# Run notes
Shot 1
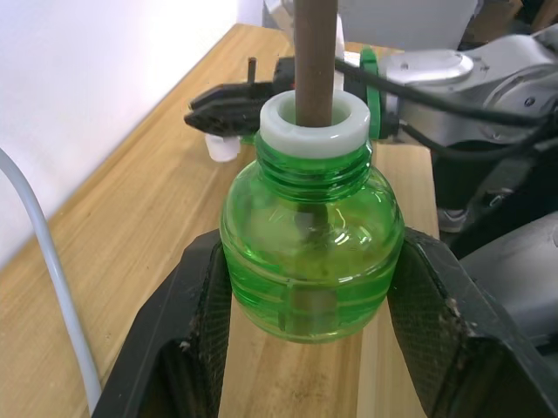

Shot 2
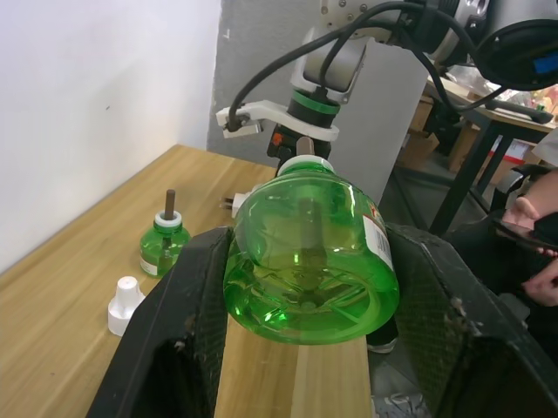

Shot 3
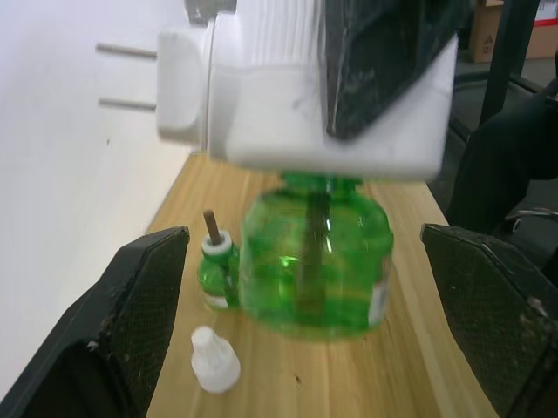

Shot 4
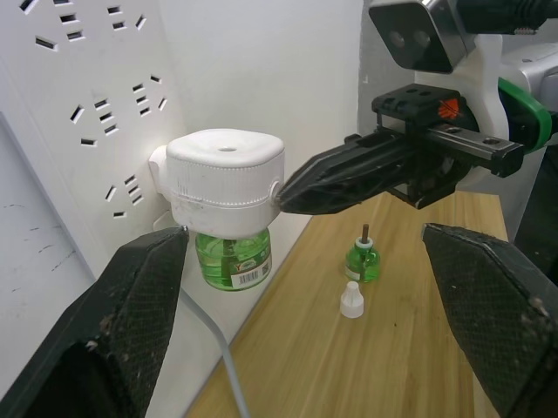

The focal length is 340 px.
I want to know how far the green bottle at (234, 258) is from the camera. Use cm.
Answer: 18.6 centimeters
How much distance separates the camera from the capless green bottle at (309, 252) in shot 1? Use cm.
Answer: 7.0 centimeters
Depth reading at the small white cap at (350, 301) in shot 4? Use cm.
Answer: 37.2 centimeters
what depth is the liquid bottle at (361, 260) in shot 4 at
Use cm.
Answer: 41.3 centimeters
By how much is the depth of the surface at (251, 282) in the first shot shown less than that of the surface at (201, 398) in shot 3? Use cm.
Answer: 12.2 centimeters
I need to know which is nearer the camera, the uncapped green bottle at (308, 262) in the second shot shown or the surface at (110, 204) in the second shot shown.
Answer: the uncapped green bottle at (308, 262) in the second shot shown
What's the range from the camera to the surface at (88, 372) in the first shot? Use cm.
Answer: 18.9 centimeters
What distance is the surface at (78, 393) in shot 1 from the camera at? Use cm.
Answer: 18.5 centimeters
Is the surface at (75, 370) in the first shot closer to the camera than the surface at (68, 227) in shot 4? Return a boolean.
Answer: false
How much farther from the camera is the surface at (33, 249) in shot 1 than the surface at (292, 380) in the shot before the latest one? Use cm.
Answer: 4.1 centimeters
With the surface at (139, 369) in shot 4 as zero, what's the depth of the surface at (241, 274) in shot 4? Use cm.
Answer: 12.2 centimeters
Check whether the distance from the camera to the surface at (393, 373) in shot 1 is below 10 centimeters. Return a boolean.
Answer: false
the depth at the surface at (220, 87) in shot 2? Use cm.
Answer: 60.0 centimeters
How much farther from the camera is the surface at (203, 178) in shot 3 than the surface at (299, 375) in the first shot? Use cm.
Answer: 20.7 centimeters
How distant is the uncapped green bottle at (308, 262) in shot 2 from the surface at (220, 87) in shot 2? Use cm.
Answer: 58.2 centimeters
